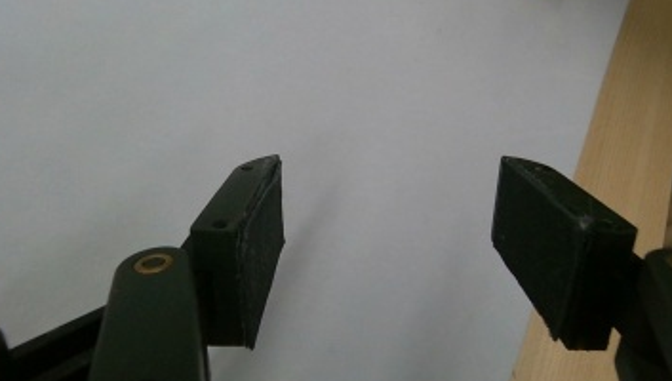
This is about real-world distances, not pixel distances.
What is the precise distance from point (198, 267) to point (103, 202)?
0.09 metres

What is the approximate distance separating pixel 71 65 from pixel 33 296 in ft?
0.28

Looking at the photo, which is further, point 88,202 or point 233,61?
point 233,61

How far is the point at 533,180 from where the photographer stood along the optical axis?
90 mm

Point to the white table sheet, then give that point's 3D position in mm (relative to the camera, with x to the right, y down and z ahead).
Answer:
(136,75), at (-79, -45, 163)

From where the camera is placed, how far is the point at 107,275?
0.14m

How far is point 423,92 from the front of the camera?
0.647 feet

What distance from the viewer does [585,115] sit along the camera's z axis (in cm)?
22.0

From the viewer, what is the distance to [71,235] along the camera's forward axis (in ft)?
0.46

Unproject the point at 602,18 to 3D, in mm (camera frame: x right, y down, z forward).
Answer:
(170, -110, 253)

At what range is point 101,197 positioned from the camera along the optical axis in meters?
0.15

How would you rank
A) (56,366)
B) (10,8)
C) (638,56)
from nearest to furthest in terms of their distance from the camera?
1. (56,366)
2. (10,8)
3. (638,56)

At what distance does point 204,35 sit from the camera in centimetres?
17.7

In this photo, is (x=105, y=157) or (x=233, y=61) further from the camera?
(x=233, y=61)

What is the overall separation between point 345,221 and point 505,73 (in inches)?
4.91

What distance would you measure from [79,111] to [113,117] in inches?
0.46

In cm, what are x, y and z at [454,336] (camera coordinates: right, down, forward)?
(4.6, 5.7, 16.1)

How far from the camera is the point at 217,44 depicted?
0.18 m
